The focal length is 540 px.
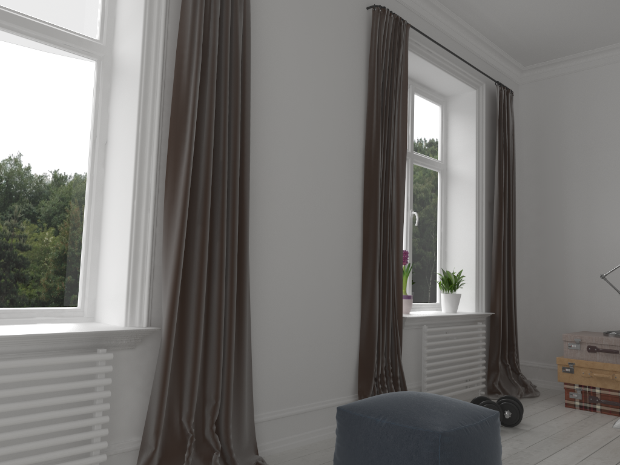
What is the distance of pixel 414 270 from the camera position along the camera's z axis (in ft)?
14.7

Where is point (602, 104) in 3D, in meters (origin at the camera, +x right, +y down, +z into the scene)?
(2.60, -1.14, 4.76)

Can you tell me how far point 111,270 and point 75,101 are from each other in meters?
0.81

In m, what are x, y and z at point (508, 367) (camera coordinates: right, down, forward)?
(1.67, 1.13, 4.51)

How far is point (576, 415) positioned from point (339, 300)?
6.72ft

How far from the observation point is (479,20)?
4.31 metres

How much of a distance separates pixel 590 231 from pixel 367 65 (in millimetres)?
2658

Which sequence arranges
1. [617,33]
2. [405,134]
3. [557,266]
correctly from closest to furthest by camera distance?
1. [405,134]
2. [617,33]
3. [557,266]

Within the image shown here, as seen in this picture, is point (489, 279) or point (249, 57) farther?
point (489, 279)

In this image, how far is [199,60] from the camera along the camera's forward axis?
7.85ft

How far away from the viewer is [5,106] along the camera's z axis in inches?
89.3

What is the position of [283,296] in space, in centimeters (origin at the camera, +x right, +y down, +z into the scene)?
(-15, 34, 289)

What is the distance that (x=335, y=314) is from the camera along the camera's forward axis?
3.19 meters

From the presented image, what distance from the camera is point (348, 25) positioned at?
3.39 meters

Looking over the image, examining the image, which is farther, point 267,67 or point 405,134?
point 405,134

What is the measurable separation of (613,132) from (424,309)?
7.46 ft

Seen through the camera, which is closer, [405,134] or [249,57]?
[249,57]

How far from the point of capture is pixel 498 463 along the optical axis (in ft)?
7.06

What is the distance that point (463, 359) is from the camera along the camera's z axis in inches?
160

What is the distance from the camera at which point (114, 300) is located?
92.5 inches

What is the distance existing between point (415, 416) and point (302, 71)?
6.45 ft

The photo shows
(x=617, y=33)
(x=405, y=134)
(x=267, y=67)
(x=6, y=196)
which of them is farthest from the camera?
(x=617, y=33)

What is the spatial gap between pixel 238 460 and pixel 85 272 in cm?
111
